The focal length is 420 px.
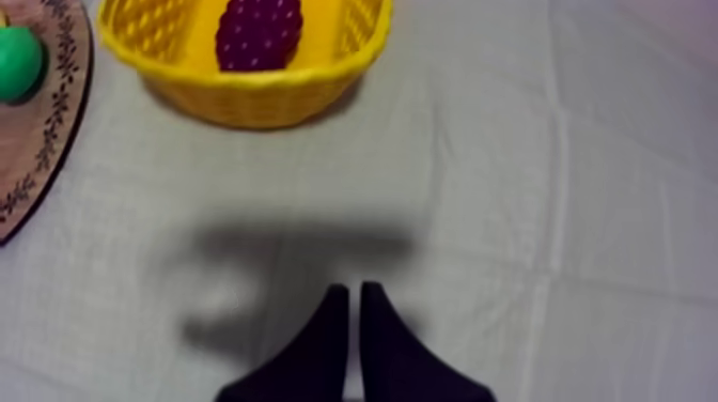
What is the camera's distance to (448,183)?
32.9 centimetres

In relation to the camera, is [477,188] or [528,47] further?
[528,47]

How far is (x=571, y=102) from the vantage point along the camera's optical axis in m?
0.375

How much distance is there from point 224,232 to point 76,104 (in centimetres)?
16.6

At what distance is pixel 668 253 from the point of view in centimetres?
36.9

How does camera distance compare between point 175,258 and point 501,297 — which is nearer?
point 175,258

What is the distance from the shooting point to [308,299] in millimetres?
290

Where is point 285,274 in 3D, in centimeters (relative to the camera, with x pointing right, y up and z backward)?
(-6.0, -5.1, -29.0)

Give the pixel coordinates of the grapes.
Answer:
[259,33]

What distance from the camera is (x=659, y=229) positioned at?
14.64 inches

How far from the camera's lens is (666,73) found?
0.429m

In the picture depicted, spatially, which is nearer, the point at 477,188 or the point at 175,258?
the point at 175,258

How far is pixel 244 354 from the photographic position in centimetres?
27.2

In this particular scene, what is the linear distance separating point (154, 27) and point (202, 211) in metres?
0.142

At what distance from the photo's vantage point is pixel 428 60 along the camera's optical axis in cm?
34.9

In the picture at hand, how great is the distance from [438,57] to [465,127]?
0.070m

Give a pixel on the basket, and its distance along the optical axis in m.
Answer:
[252,94], 0.214 m

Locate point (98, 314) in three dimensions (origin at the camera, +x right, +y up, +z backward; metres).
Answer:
(-0.202, -0.084, -0.254)

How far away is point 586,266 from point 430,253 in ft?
0.511
